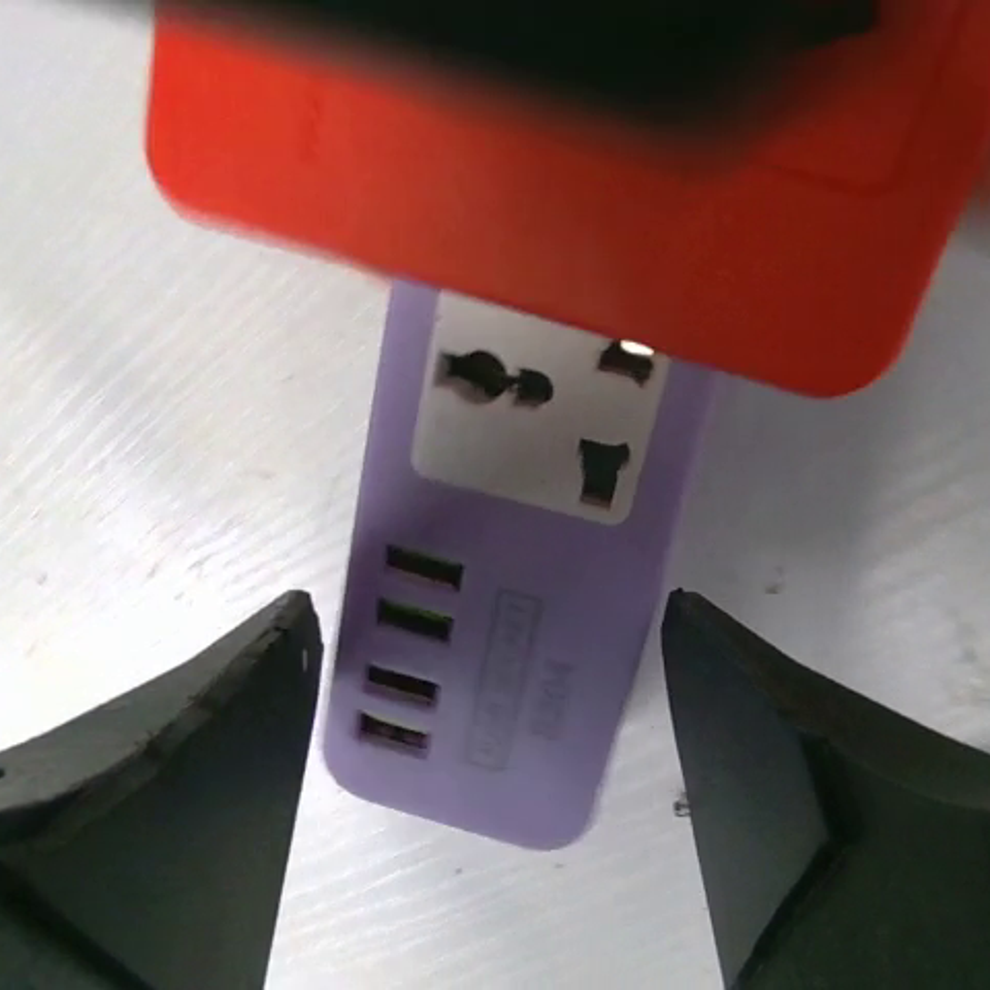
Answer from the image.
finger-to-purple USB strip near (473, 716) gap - 2 cm.
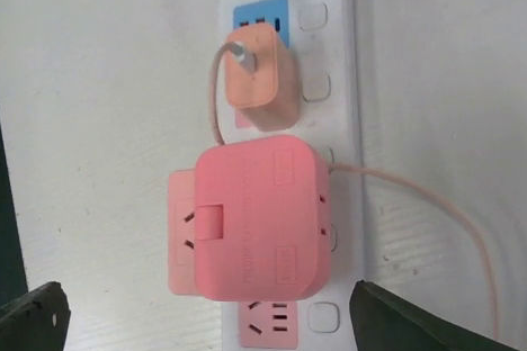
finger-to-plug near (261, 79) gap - 13 cm.
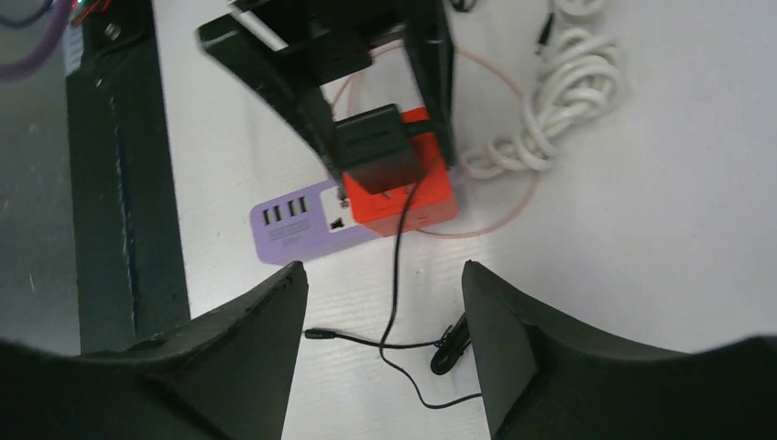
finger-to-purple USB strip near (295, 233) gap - 17 cm.
